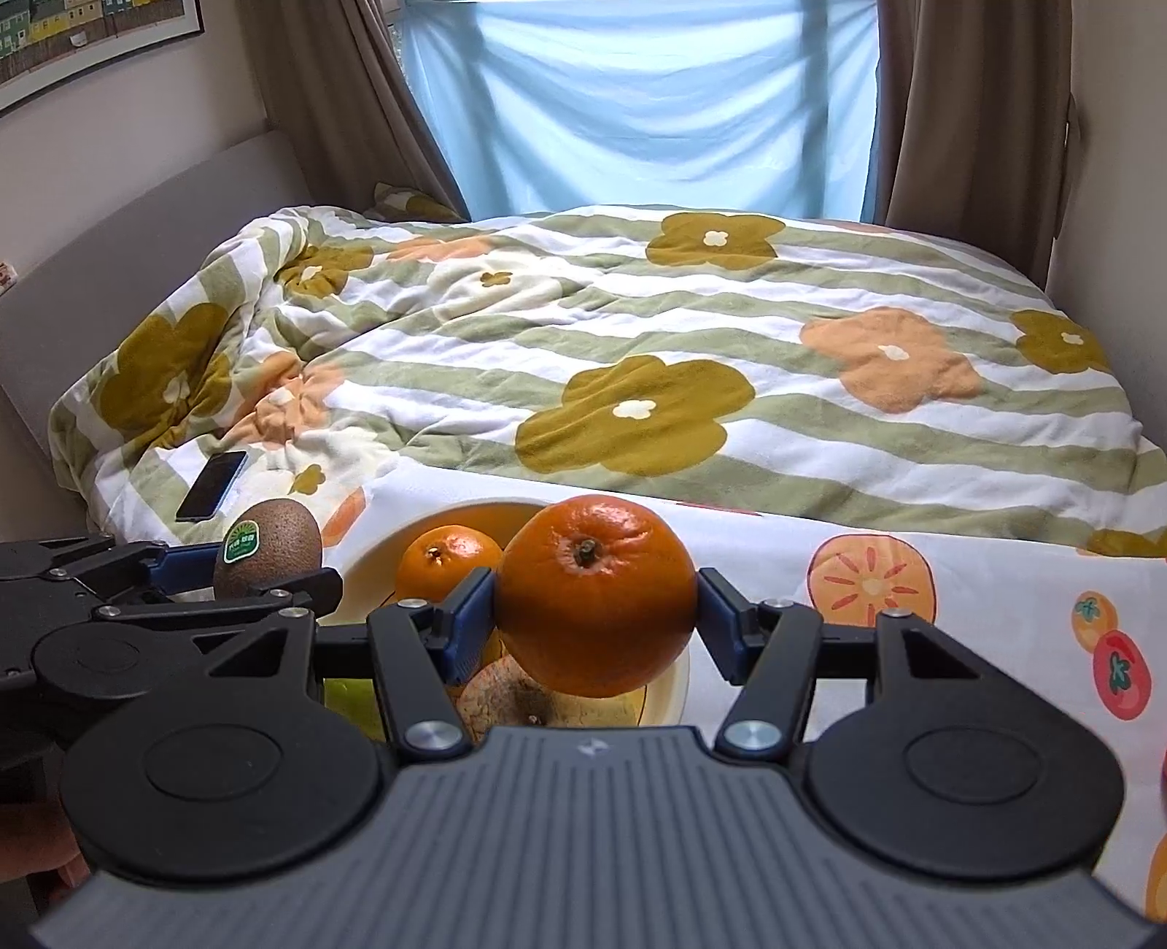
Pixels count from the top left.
Operator: Would moving the big round orange seen at 593,585 rightward in the camera view bring it horizontally closer to the dark phone?
(1) no (2) yes
Robot: (1)
Operator: Is the dark phone's center x pixel coordinate greater than the big round orange seen at 593,585's?
(1) yes (2) no
Robot: (2)
Operator: With +z pointing forward from the camera, does the dark phone have the greater z coordinate compared with the big round orange seen at 593,585?
(1) yes (2) no
Robot: (1)
